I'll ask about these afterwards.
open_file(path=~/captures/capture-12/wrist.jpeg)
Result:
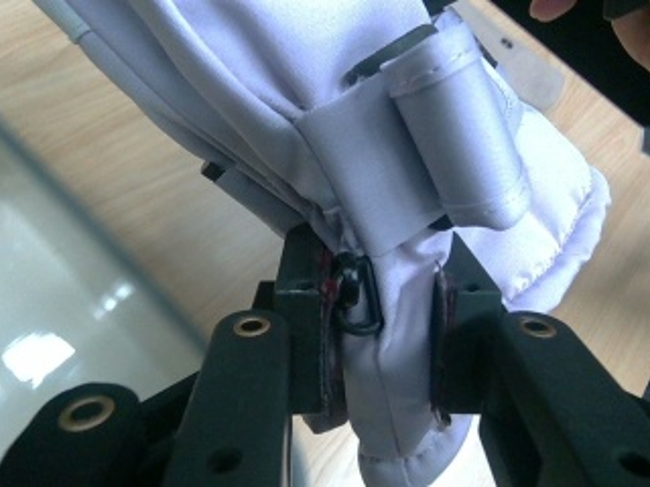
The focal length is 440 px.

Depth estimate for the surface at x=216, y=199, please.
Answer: 11.7 inches
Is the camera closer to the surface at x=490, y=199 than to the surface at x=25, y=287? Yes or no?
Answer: Yes
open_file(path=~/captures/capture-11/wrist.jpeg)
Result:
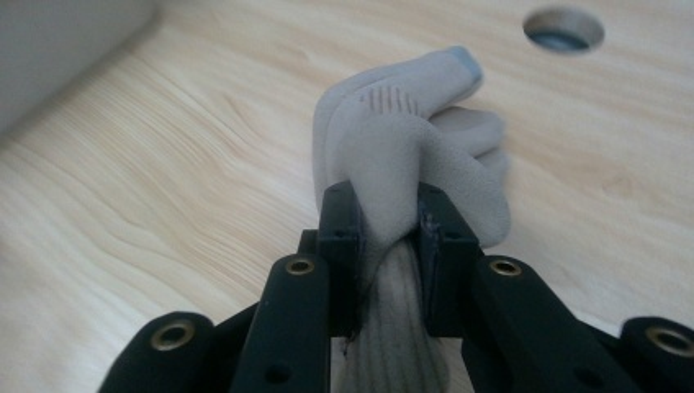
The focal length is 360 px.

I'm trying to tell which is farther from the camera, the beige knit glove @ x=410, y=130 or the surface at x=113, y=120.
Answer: The surface at x=113, y=120
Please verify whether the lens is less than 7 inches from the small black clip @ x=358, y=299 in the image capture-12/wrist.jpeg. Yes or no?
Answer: Yes
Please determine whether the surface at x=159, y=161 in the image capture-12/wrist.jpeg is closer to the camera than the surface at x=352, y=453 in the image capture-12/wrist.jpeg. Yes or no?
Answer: No
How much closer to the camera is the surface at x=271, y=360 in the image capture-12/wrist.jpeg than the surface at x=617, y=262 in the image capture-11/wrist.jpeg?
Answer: 3.6 inches
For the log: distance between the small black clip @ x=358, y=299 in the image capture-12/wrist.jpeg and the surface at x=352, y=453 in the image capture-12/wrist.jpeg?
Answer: 7.6 inches
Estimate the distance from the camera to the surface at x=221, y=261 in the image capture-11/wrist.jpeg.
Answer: 7.0 inches
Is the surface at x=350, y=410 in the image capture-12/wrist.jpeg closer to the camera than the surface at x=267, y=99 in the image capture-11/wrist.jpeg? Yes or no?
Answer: Yes
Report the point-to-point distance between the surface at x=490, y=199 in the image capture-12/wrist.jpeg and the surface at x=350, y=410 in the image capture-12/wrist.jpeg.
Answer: 2.0 inches
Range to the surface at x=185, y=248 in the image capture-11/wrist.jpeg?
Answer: 7.3 inches
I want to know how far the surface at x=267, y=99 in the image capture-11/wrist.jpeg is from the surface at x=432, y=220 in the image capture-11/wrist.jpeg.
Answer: 7.1 inches
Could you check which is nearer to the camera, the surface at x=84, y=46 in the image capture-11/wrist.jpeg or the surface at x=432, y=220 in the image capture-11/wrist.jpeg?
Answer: The surface at x=432, y=220 in the image capture-11/wrist.jpeg
